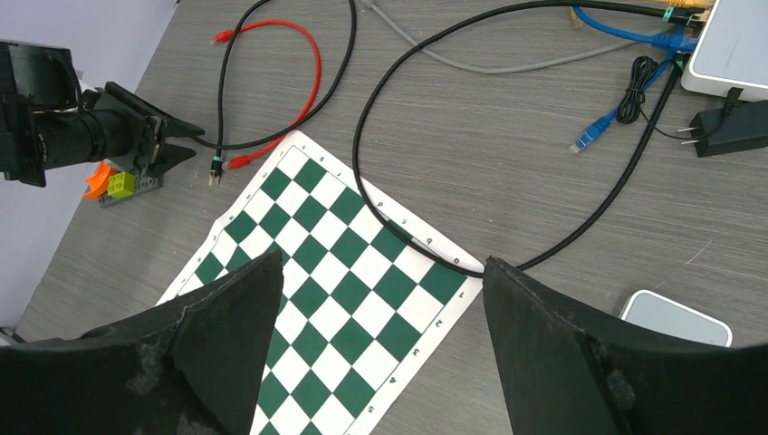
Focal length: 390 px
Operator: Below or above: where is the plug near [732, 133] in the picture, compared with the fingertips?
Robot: The plug near [732, 133] appears above the fingertips in the picture.
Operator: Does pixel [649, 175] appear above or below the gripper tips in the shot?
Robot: In the shot, pixel [649, 175] is above the gripper tips.
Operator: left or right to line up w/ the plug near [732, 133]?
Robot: Right, that's it.
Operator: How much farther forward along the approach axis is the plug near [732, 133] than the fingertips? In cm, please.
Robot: That'd be 18.3 cm.
